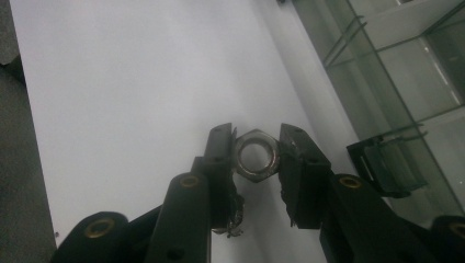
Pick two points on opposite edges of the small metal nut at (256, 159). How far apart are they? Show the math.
Real span ≈ 2.1 cm
Opposite edges: (256, 129), (256, 182)
Span in the image = 182 - 129 = 53 px
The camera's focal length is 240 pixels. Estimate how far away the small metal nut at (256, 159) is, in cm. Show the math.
Depth = focal length * real span / span in the image = 240 * 2.1 / 53 = 9.5 cm
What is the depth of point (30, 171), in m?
0.160
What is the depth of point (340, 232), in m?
0.062
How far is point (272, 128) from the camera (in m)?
0.131
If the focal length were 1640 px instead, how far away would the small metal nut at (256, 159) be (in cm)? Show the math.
Depth = focal length * real span / span in the image = 1640 * 2.1 / 53 = 65.0 cm
